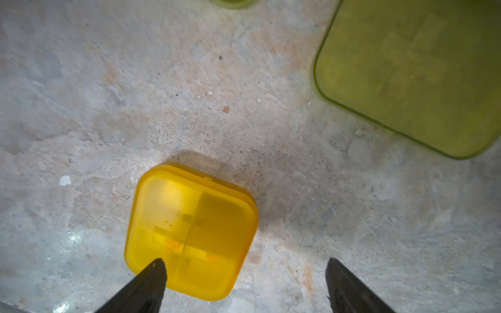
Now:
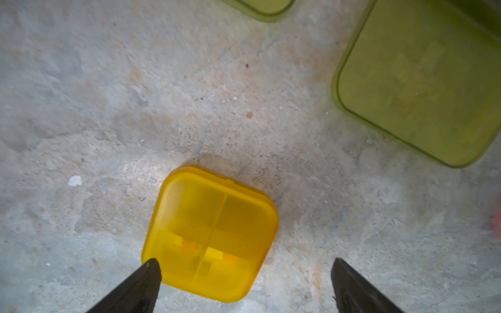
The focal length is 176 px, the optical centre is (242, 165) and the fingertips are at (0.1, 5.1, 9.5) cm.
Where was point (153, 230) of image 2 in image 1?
[133, 227]
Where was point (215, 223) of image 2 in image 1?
[193, 221]
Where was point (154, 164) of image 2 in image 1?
[136, 163]
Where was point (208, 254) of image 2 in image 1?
[188, 252]
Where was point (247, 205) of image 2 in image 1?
[224, 203]
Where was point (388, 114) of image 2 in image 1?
[378, 102]
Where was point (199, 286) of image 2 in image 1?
[182, 283]
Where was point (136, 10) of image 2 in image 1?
[106, 9]
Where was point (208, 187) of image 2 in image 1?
[182, 185]
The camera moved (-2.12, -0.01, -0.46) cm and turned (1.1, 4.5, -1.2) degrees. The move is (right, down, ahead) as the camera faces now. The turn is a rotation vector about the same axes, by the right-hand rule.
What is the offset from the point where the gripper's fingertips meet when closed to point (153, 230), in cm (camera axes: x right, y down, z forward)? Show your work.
Same point in image 1: (133, 227)
Lens distortion: small
Corrected for the turn = (133, 227) rotated by (-1.1, -4.5, 1.2) degrees = (111, 232)
Shift in x = 111 - 153 = -42 px
Pixels from centre = 111 - 242 = -131 px
Depth = (focal length × move right - pixels from centre × move ahead) / shift = (176 × (-2.12) - (-131) × (-0.46)) / (-42) = (-373.12 - 60.26) / (-42) = -433.38 / (-42) = 10.3 cm
Right of the camera ≈ -5.2 cm
Down from the camera ≈ 3.5 cm
From the fingertips = (right, down, depth) - fingertips = (-5.2, 3.5, 10.3) - (0.1, 5.1, 9.5) = (-5.3, -1.6, 0.8) cm
If I closed now, would that point be between the fingertips? no
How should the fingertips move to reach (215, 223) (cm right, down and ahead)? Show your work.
Same point in image 1: (193, 221)
Lens distortion: small
Corrected for the turn = (193, 221) rotated by (-1.1, -4.5, 1.2) degrees = (176, 225)
Shift in x = 176 - 215 = -39 px
Pixels from centre = 176 - 242 = -66 px
Depth = (focal length × move right - pixels from centre × move ahead) / shift = (176 × (-2.12) - (-66) × (-0.46)) / (-39) = (-373.12 - 30.36) / (-39) = -403.48 / (-39) = 10.3 cm
Right of the camera ≈ -1.6 cm
Down from the camera ≈ 3.2 cm
From the fingertips = (right, down, depth) - fingertips = (-1.6, 3.2, 10.3) - (0.1, 5.1, 9.5) = (-1.7, -1.9, 0.8) cm
If I closed now, would that point be between the fingertips? no
